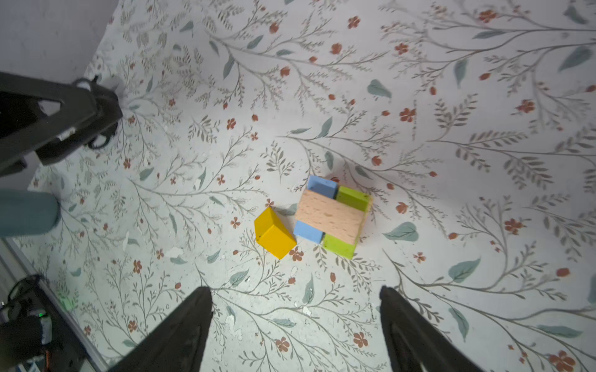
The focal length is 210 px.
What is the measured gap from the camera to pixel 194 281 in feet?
0.939

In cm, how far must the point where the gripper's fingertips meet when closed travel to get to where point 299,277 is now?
16.3

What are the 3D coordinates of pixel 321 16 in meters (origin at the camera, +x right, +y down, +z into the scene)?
(0.036, -0.219, 0.294)

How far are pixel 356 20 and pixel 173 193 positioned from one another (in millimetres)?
350

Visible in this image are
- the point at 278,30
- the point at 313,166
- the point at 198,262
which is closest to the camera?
the point at 313,166

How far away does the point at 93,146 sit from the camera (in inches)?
15.39

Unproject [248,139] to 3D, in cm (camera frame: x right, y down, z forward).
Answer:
(-6.8, -5.6, 29.7)

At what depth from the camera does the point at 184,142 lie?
1.083ft

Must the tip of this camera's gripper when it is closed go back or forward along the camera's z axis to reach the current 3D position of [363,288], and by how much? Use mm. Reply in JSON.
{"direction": "forward", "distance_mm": 132}

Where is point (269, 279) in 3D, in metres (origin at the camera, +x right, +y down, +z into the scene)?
(-0.033, 0.113, 0.257)

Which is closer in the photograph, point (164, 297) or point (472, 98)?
point (472, 98)

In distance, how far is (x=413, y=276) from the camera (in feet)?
0.704

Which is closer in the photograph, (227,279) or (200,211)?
(227,279)

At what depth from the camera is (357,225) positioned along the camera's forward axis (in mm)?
182

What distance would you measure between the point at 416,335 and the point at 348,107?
0.239m

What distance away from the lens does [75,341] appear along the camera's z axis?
1.052 ft

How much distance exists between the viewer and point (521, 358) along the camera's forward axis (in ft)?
0.597

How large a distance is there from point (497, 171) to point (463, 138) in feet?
0.141

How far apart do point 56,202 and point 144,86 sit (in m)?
0.267

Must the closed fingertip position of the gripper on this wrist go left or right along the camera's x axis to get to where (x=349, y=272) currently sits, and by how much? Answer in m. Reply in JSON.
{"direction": "right", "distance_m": 0.061}

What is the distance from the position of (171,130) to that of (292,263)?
27.9 cm

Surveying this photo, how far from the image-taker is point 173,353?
67mm

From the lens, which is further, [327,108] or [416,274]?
[327,108]

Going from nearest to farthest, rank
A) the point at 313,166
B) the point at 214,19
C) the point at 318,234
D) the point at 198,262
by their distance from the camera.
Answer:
the point at 318,234 < the point at 313,166 < the point at 198,262 < the point at 214,19

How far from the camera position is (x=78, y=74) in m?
0.485

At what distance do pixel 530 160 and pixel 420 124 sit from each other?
0.102m

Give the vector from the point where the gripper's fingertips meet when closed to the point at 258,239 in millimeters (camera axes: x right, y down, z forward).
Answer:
(-42, 12, 144)
